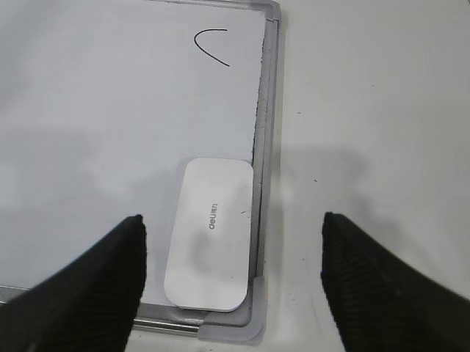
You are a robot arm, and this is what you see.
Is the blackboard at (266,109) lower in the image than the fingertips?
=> No
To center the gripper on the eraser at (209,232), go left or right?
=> Left
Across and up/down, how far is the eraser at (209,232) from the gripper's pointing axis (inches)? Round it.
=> 1 in left, then 4 in down
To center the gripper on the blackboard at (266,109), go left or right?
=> Right
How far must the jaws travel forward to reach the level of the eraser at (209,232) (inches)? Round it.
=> 5 in
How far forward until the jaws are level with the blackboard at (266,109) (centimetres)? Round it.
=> 29 cm
